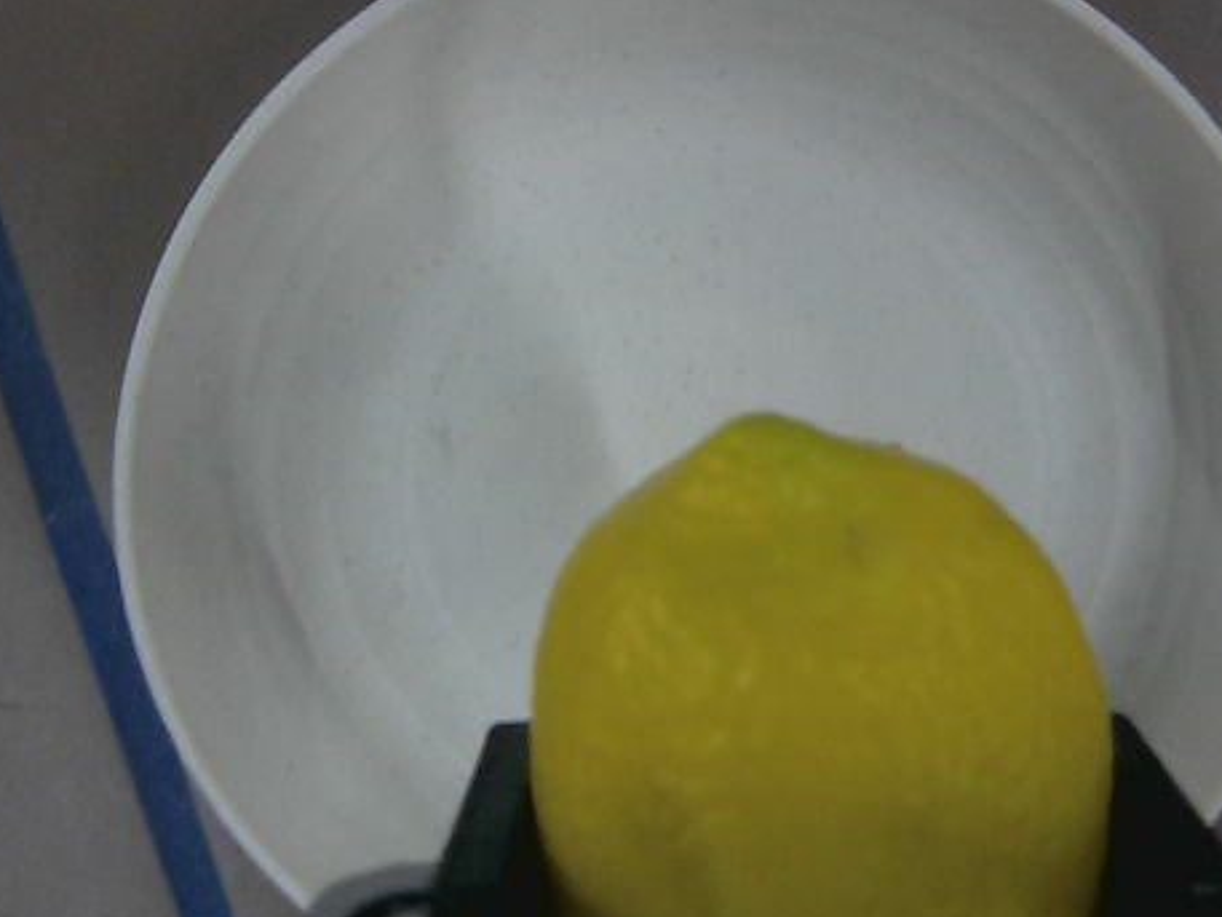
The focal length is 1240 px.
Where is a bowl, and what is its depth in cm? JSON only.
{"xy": [675, 164], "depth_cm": 21.3}
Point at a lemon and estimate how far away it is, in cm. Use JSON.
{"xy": [824, 725], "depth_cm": 12.5}
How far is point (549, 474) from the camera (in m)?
0.221
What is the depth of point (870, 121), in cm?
21.1
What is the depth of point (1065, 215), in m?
0.214
